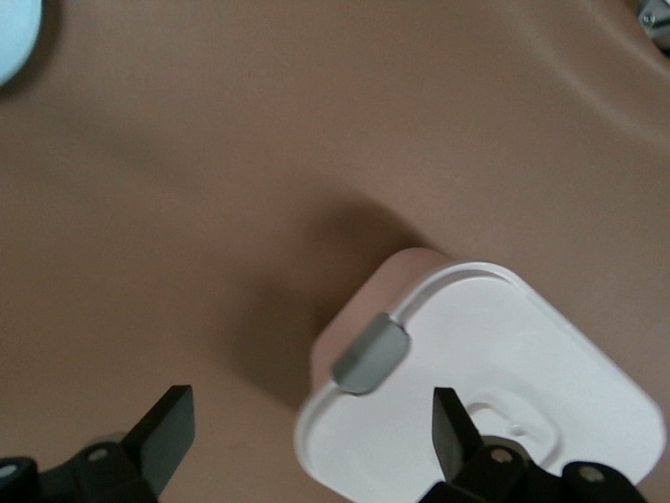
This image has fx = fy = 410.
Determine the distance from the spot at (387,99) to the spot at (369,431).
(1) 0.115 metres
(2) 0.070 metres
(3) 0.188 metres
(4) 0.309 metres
4
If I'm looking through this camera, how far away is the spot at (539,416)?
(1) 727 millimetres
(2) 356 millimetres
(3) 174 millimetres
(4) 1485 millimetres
2
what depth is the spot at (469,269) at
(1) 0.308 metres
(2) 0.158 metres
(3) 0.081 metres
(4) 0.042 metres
1
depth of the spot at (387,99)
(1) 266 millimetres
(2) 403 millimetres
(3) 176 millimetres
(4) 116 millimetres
2
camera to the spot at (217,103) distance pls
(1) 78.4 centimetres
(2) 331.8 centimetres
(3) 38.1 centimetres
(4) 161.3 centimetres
3
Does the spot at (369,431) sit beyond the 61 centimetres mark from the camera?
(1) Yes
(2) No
2
